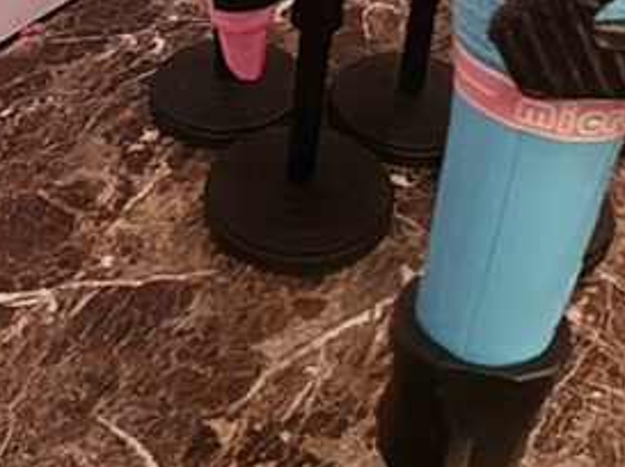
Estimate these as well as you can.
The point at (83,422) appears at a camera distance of 0.362 metres.
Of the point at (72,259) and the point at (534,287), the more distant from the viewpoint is the point at (72,259).
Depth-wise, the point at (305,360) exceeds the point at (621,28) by 0.285 metres.
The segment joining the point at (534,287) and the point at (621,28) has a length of 0.057 metres.
